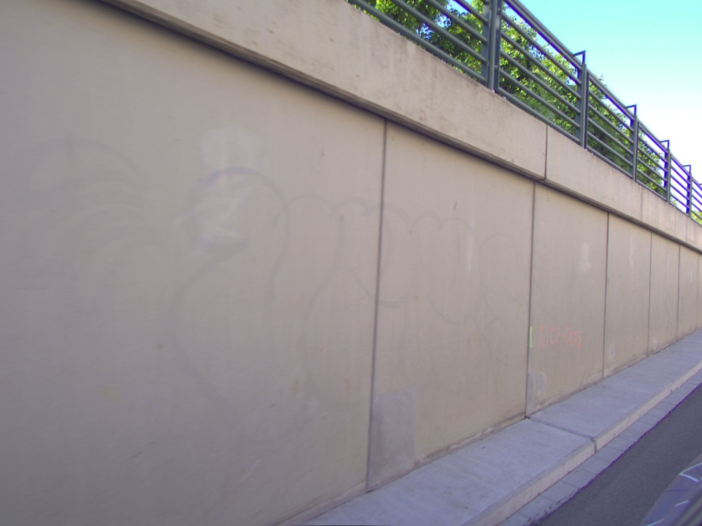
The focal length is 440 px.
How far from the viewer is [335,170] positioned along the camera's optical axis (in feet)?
8.18

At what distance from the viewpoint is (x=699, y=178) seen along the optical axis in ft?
30.9

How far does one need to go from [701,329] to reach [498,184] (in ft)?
27.2

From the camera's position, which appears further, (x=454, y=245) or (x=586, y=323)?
(x=586, y=323)

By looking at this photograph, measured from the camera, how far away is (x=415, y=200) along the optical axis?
116 inches

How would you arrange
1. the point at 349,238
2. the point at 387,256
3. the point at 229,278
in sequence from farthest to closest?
the point at 387,256 > the point at 349,238 > the point at 229,278

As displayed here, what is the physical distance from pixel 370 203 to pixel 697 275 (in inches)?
373

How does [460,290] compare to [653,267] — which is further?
[653,267]

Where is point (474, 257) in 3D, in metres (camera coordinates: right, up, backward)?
(0.97, 0.04, -3.42)

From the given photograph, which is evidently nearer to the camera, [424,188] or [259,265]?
[259,265]

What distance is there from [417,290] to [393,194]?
646 mm

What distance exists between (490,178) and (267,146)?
2062 millimetres

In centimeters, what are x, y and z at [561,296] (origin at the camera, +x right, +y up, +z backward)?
(213, -33, -446)

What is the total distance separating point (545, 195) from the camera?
421cm

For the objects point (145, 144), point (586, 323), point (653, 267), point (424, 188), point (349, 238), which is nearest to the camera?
point (145, 144)

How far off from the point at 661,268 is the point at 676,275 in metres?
0.94

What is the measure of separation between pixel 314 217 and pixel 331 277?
34 cm

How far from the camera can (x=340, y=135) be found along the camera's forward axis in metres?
2.52

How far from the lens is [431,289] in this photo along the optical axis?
10.1 feet

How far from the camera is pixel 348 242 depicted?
257cm

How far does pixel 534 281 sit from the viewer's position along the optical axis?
13.4 ft

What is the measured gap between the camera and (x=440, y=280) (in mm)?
3137

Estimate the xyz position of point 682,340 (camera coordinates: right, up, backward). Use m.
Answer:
(5.82, -1.31, -7.78)
